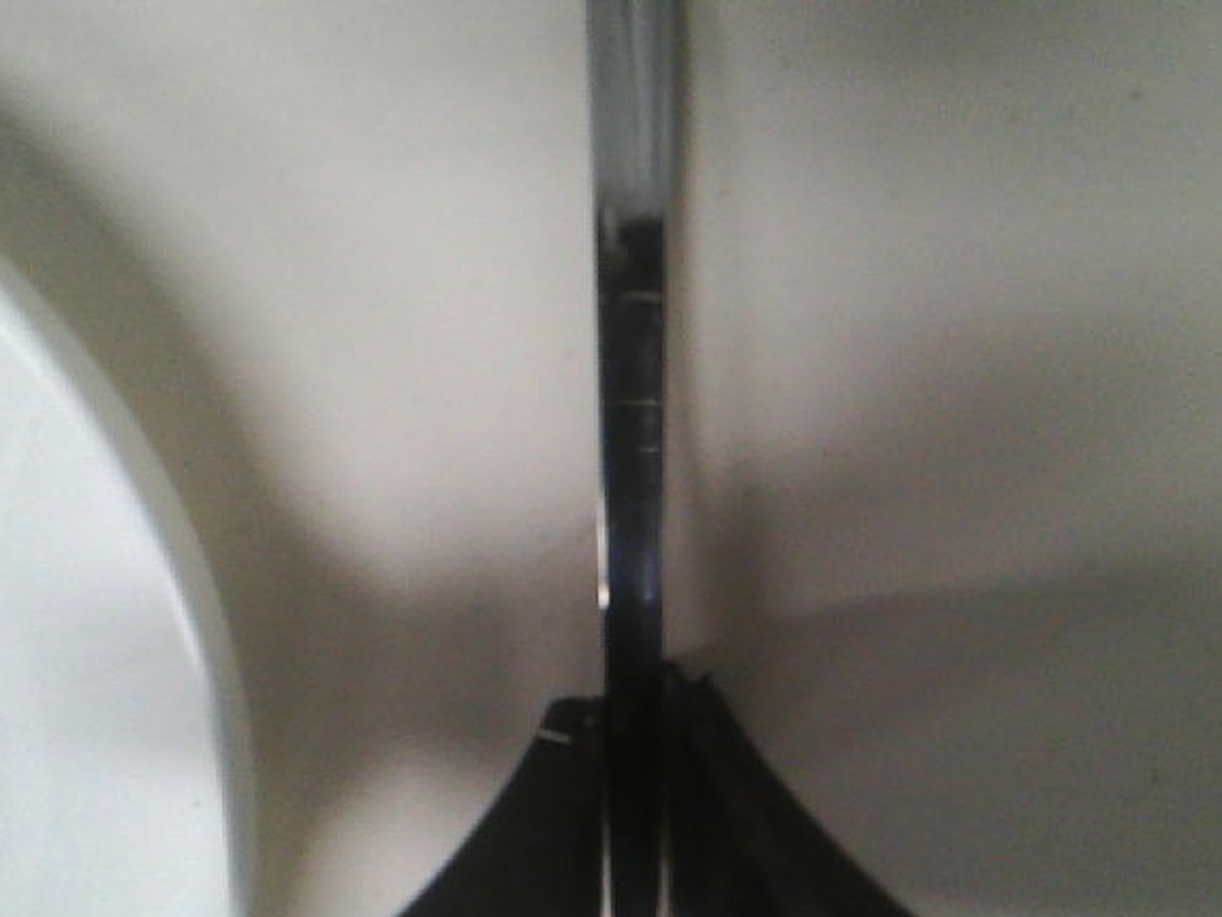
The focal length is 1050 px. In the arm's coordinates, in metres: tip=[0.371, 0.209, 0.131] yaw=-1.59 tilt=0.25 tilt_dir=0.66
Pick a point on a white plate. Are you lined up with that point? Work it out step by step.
White plate: pixel (95, 853)
Where the gripper would land: (660, 742)
Offset right in the image: about -0.071 m
Offset up in the image: about -0.014 m
Image right, in the arm's axes = (cos(yaw), sin(yaw)) = (cos(-1.59), sin(-1.59)) = (-0.019, -1.000)
Image up, in the arm's axes = (-sin(yaw), cos(yaw)) = (1.000, -0.019)
Move = offset right * image right + offset up * image up = -0.071 * (-0.019, -1.000) + (-0.014) * (1.000, -0.019) = (-0.013, 0.071) m
Target = tip + move = (0.371, 0.209) + (-0.013, 0.071) = (0.358, 0.280) m
Length of the move = sqrt((-0.013)^2 + 0.071^2) = 0.072 m
Lined up (within 0.02 m)? 0.072 >= 0.02, so no
